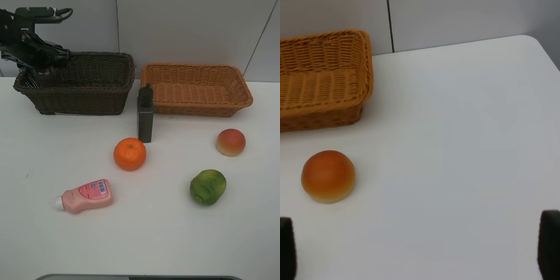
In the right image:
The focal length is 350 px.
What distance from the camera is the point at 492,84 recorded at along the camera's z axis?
586 millimetres

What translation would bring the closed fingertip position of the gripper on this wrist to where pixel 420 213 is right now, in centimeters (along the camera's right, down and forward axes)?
(0.2, 5.7, 30.7)

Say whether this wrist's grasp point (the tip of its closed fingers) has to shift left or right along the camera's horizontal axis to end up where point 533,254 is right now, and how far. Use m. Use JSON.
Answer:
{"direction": "right", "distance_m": 0.122}

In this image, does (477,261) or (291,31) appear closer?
(477,261)

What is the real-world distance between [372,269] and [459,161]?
0.18 metres

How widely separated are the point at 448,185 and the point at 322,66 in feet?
1.07

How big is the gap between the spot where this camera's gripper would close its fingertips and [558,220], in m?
0.04

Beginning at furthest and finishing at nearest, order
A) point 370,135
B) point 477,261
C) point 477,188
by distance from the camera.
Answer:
point 370,135 > point 477,188 > point 477,261

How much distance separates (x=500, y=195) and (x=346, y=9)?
387 mm

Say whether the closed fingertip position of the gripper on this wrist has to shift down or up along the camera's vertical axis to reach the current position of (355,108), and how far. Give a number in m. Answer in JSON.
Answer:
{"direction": "up", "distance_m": 0.077}

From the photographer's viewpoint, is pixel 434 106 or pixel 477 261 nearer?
pixel 477 261

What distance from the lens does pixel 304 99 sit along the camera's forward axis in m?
0.57

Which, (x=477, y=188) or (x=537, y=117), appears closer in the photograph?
(x=477, y=188)

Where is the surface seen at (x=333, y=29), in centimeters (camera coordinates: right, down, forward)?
(-14.9, -19.1, 60.6)

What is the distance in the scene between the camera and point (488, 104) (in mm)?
553

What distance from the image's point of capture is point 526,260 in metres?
0.38

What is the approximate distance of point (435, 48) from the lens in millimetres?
666

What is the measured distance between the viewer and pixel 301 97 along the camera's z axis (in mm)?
575

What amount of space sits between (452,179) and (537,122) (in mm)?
162

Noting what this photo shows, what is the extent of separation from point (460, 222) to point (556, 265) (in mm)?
305

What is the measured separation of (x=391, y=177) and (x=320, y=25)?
30.6 cm

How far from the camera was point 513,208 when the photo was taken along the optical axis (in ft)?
1.40

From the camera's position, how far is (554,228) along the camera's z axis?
0.12m

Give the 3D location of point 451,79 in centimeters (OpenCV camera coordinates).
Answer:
(5.3, -10.2, 60.0)

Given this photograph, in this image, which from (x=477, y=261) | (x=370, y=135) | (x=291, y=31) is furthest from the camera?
(x=291, y=31)

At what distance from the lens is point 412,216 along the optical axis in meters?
0.42

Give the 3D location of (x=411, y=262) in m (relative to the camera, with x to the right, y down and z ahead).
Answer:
(-0.009, 0.134, 0.385)
